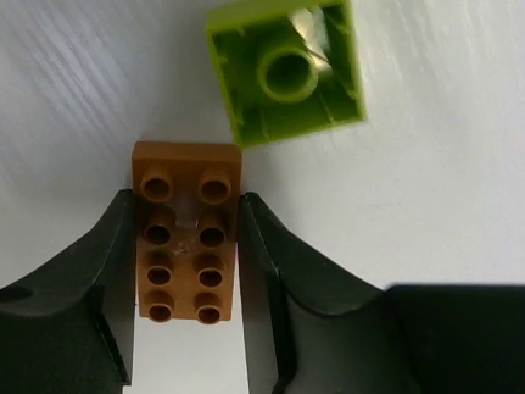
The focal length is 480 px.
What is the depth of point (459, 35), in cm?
12.5
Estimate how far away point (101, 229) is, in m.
0.107
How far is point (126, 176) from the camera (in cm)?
14.8
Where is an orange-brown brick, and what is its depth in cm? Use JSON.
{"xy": [185, 182], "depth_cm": 13.8}
